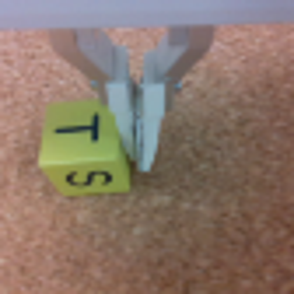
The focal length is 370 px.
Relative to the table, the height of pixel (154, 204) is 0 centimeters.
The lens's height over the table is 17 centimeters.
